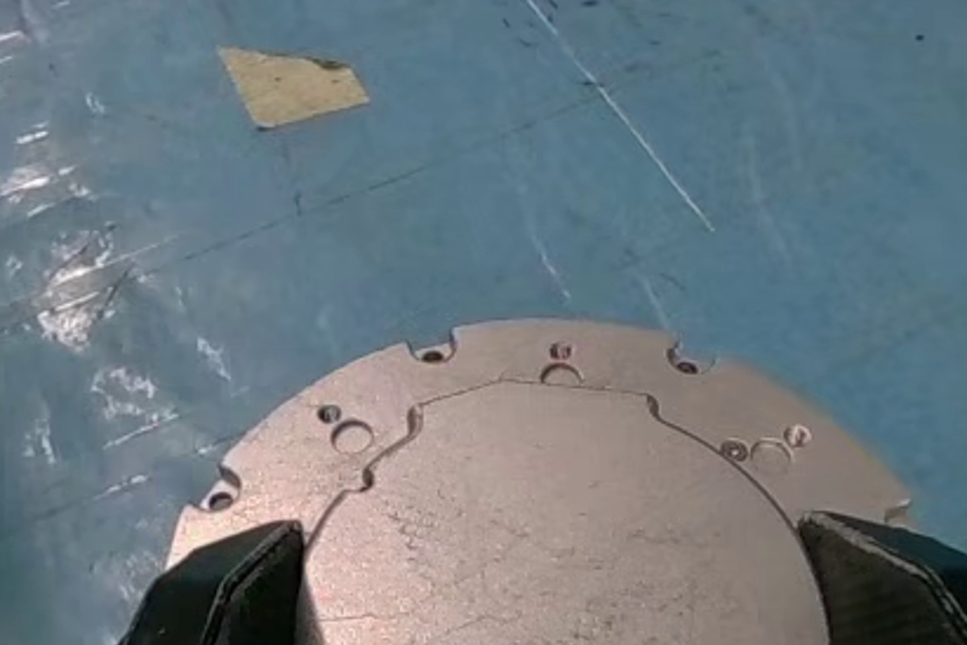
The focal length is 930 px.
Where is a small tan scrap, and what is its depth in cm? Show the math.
Pixel: (292, 85)
Edges: (235, 86), (368, 102)
Size in the image = √((368 - 235)² + (102 - 86)²) = 134 px
Physical size ≈ 2.9 cm
Depth = focal length · physical size / size in the image = 930 · 2.9 / 134 = 20.1 cm
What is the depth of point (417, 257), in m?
0.17
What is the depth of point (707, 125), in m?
0.19
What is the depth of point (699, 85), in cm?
19.2
